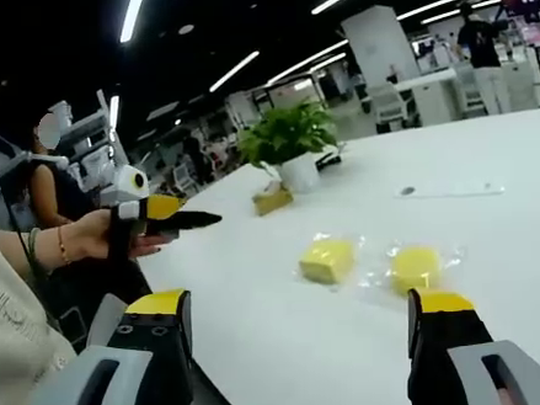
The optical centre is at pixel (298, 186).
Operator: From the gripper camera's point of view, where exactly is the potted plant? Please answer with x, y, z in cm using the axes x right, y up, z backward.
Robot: (-3.2, 15.8, -89.9)
